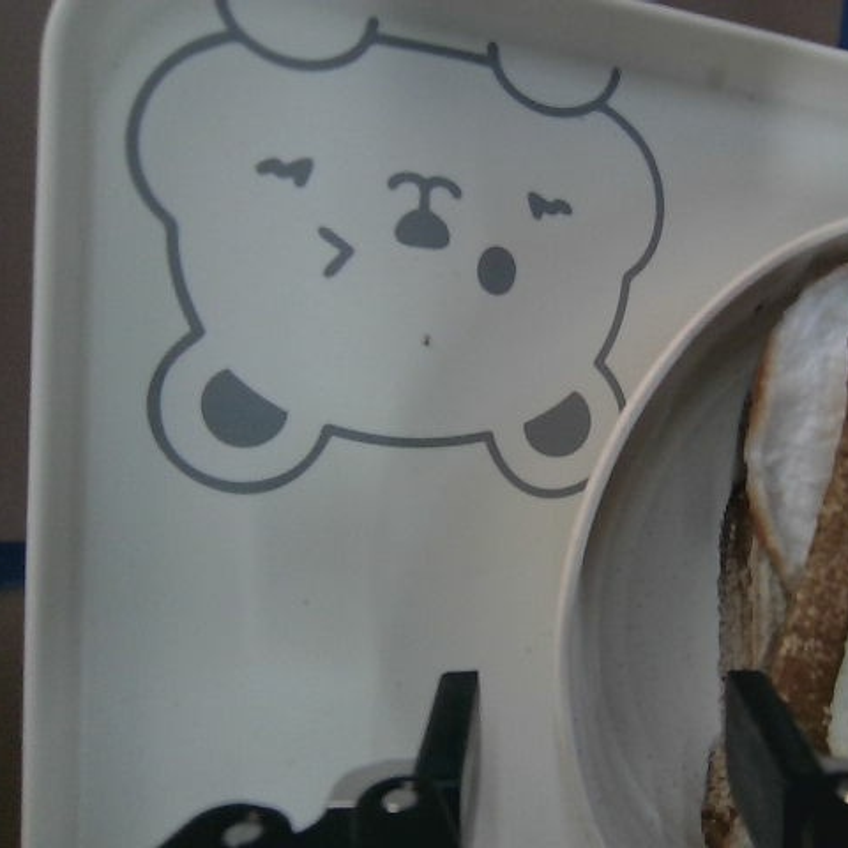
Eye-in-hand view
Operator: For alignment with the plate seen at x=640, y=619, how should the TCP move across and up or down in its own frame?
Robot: 1.3cm to the right and 0.5cm up
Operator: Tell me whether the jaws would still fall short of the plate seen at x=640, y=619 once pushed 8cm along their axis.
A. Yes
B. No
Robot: B
